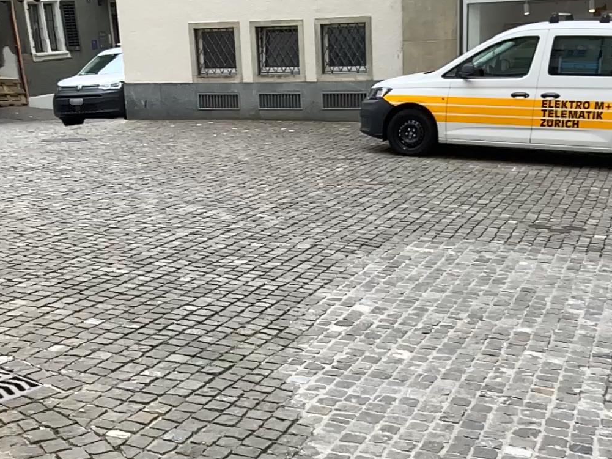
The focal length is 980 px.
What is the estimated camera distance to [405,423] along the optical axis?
4062mm

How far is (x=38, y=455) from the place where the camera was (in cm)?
362

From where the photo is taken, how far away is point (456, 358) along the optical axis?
4.94 m

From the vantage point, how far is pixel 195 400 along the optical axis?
13.8ft
